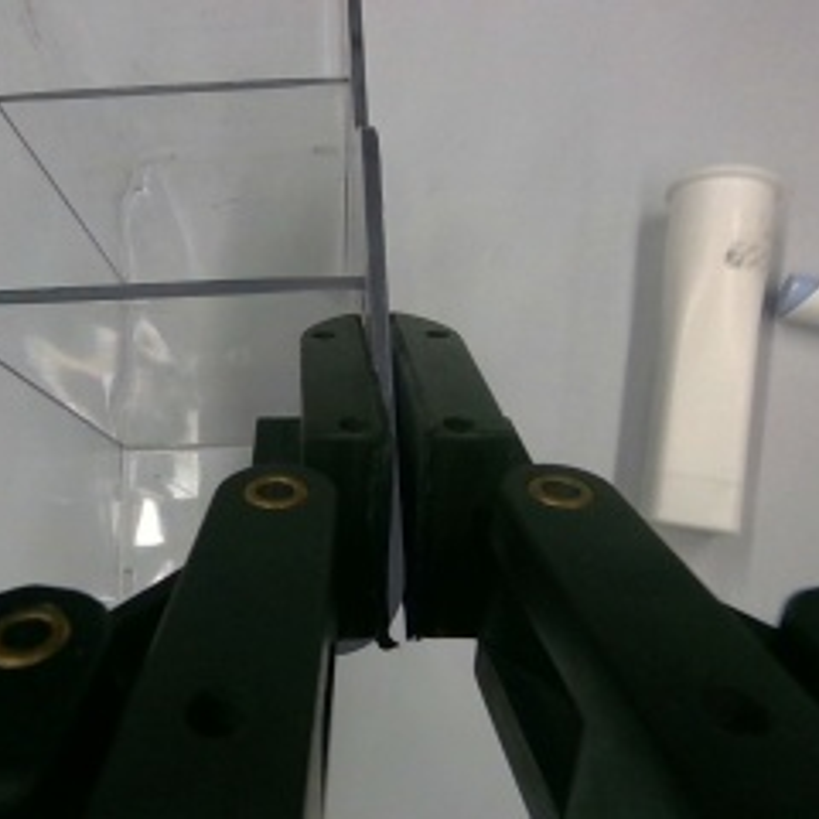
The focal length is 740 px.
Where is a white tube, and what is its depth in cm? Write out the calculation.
Location: (725, 203)
Edge pixels: (700, 526), (728, 169)
Size in pixels = √((728 − 700)² + (526 − 169)²) = 358 px
Actual size ≈ 8.7 cm
Distance = focal length × actual size / size in pixels = 740 × 8.7 / 358 = 18.0 cm
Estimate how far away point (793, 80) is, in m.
0.205
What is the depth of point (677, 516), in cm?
17.8
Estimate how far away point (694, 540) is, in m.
0.187
